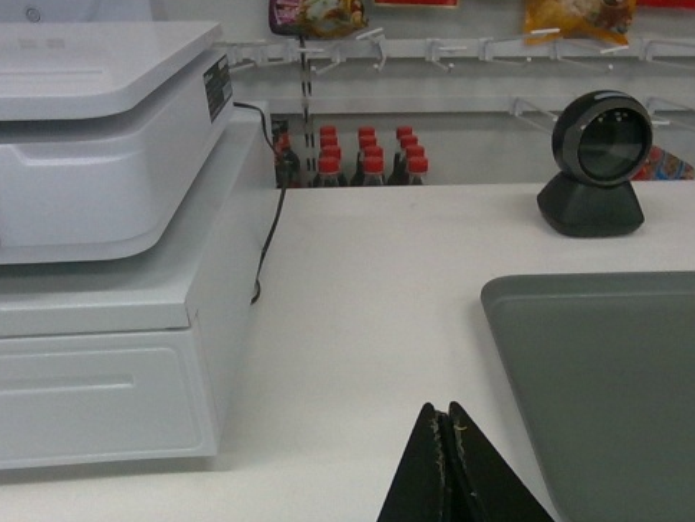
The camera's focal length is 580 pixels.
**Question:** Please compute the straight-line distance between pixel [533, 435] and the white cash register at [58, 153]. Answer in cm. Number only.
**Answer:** 27.5

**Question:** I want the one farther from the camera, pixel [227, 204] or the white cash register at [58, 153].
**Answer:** pixel [227, 204]

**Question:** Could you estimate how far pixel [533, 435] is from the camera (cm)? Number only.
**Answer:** 31.8

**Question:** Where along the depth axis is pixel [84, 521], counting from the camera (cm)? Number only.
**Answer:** 29.0

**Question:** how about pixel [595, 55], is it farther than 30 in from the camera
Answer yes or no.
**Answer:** Yes

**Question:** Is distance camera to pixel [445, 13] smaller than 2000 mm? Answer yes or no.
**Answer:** Yes

